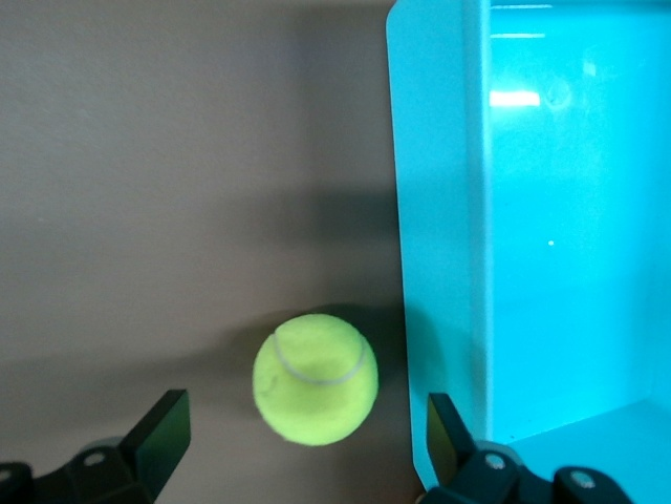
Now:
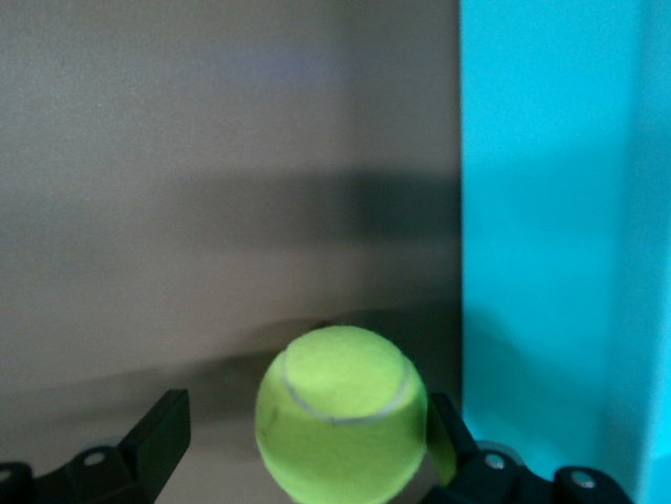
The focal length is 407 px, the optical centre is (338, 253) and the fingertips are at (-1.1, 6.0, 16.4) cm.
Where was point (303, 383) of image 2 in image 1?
[294, 357]
